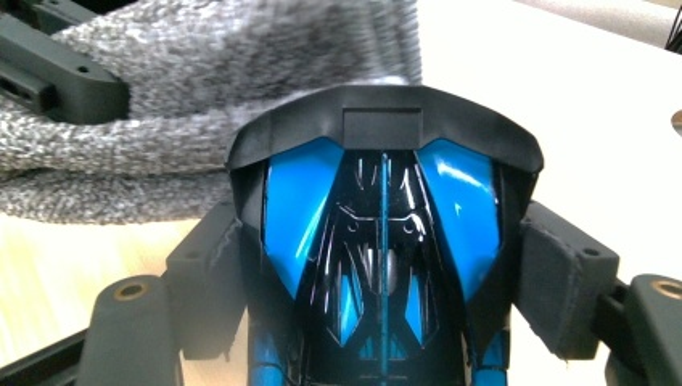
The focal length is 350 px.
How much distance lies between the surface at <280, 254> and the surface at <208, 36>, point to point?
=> 0.06 m.
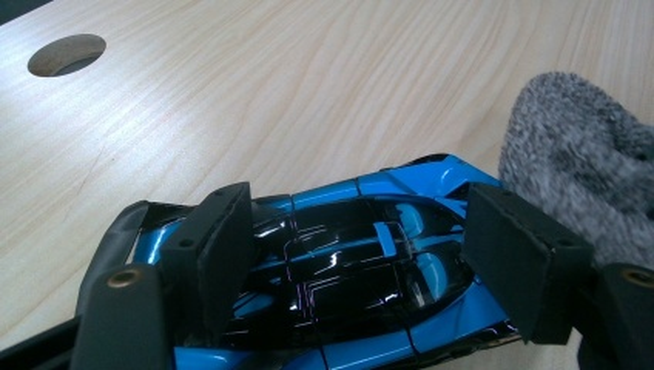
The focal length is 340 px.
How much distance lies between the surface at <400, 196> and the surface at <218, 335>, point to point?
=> 0.06 m.
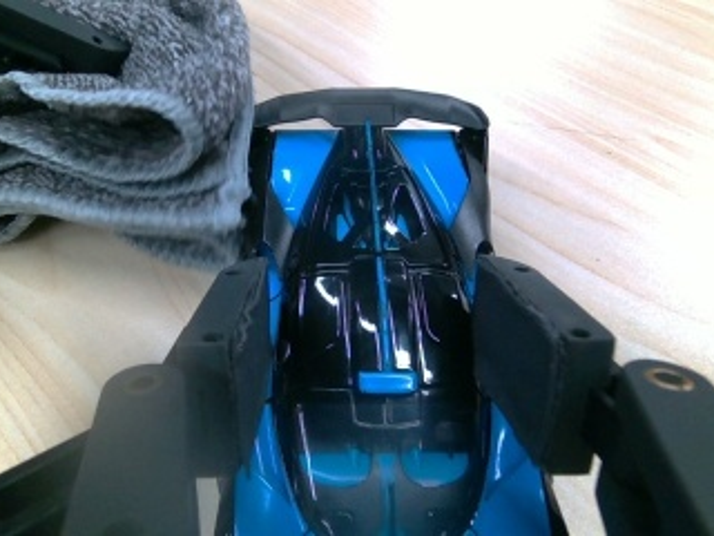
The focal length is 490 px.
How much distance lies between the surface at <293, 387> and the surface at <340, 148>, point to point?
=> 0.06 m.
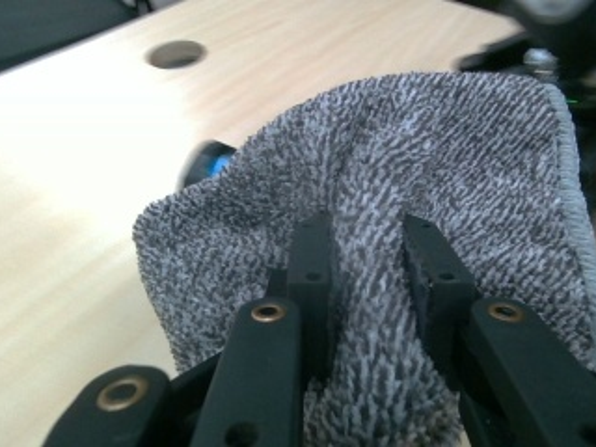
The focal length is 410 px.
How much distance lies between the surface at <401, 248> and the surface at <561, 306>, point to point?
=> 0.04 m.
